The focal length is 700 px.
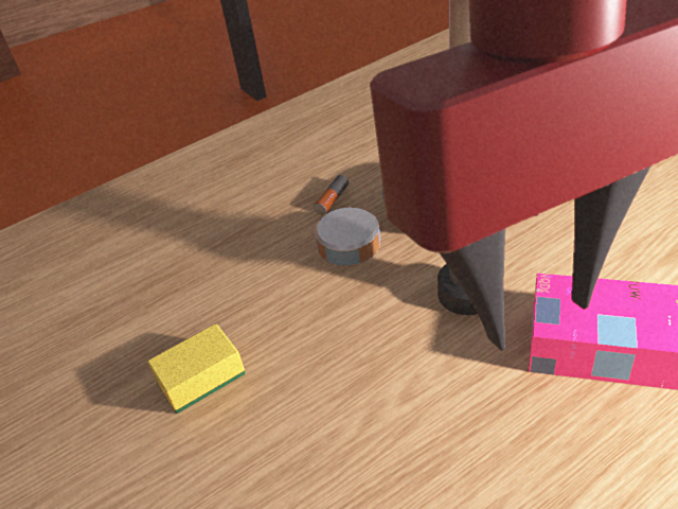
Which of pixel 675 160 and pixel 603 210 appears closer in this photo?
pixel 603 210

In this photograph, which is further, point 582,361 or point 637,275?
point 637,275

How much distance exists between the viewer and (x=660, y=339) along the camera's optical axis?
2.265ft

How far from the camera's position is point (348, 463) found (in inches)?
27.40

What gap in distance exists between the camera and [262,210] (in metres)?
1.01

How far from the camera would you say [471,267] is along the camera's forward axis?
0.891 feet

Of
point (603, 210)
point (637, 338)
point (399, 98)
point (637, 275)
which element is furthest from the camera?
point (637, 275)

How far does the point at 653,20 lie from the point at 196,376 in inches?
23.92

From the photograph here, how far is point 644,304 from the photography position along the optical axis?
2.380 feet

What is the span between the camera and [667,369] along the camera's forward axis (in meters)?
0.70

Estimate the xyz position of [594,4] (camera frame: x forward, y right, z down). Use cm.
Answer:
(21.8, 8.0, -7.8)

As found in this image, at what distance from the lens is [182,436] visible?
742mm

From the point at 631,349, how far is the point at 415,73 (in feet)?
1.79

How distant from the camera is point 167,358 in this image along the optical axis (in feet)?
2.53

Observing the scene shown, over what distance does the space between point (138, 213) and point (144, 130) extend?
1673mm

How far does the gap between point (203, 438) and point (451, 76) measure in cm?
59.3

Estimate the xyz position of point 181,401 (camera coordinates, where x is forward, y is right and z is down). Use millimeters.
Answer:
(756, -171, 159)
